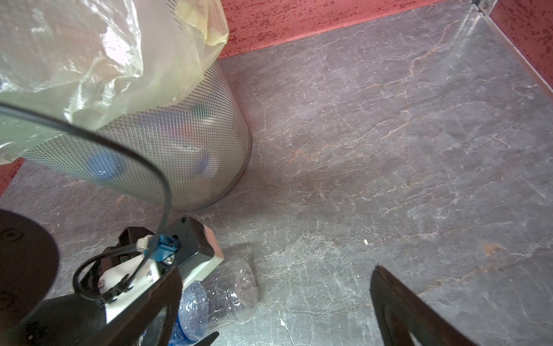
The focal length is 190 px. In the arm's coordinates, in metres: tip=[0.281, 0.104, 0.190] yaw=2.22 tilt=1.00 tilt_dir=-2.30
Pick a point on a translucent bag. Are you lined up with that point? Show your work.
Translucent bag: pixel (96, 60)
Going straight down, the gripper lands at: (311, 282)
Gap right in the image ~ -0.081 m
Gap up in the image ~ 0.099 m
Image right, in the arm's axes = (cos(yaw), sin(yaw)) = (cos(2.22), sin(2.22)) = (-0.605, 0.797)
Image up, in the arm's axes = (-sin(yaw), cos(yaw)) = (-0.797, -0.605)
Move = gap right * image right + gap up * image up = -0.081 * (-0.605, 0.797) + 0.099 * (-0.797, -0.605) = (-0.030, -0.124) m
Goal = tip + move = (0.281, 0.104) + (-0.030, -0.124) = (0.251, -0.020) m
Length of the move = sqrt((-0.030)**2 + (-0.124)**2) = 0.128 m
Lined up (within 0.02 m)? 0.128 >= 0.02, so no
